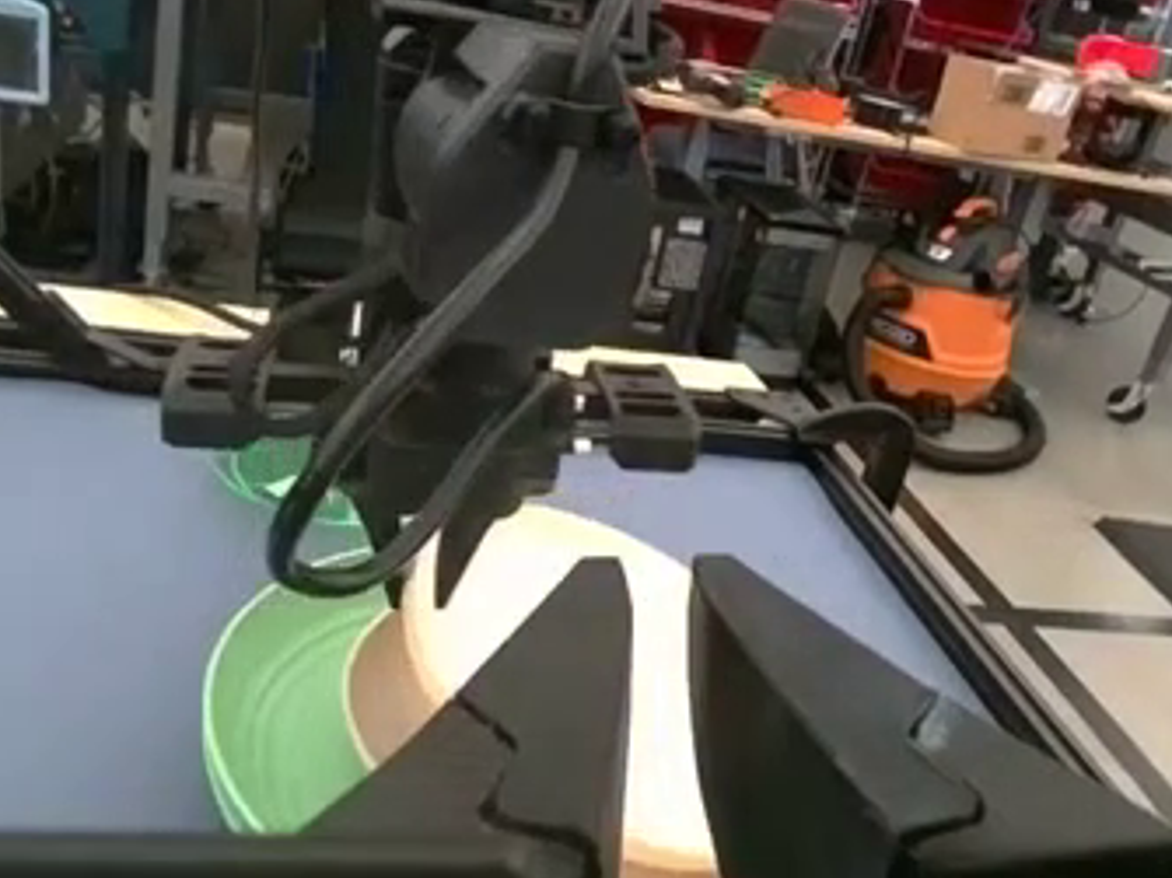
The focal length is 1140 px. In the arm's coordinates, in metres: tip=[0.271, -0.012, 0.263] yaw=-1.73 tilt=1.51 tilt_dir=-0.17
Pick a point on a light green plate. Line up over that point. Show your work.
Light green plate: at (274, 718)
Where the gripper would land: below the picture
Offset right in the picture ≈ -0.072 m
Offset up in the picture ≈ 0.253 m
Picture right, in the arm's axes = (cos(yaw), sin(yaw)) = (cos(-1.73), sin(-1.73)) = (-0.159, -0.987)
Picture up, in the arm's axes = (-sin(yaw), cos(yaw)) = (0.987, -0.159)
Move = offset right · picture right + offset up · picture up = -0.072 · (-0.159, -0.987) + 0.253 · (0.987, -0.159) = (0.261, 0.031) m
Goal = tip + move = (0.271, -0.012) + (0.261, 0.031) = (0.532, 0.019) m
Distance to move = √(0.261² + 0.031²) = 0.263 m
Lined up before moving (within 0.02 m)? 0.263 ≥ 0.02, so no
